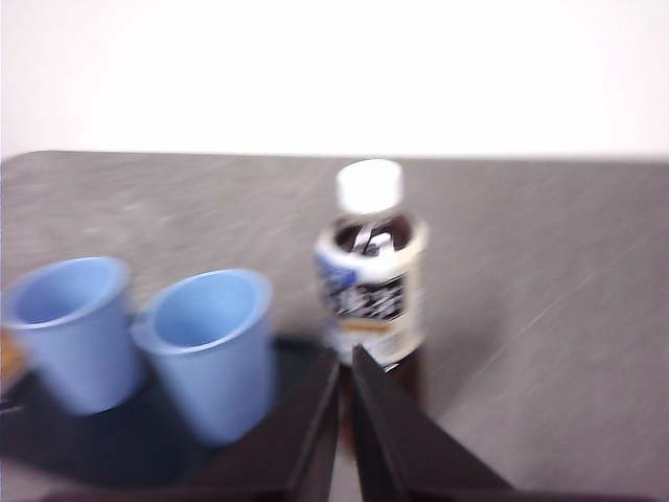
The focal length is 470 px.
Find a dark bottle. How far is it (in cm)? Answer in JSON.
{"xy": [371, 276], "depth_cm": 24.5}
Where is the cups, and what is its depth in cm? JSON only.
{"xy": [72, 329], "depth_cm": 33.5}
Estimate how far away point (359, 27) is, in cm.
66.9
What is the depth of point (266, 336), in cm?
33.1
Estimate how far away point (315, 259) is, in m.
0.547
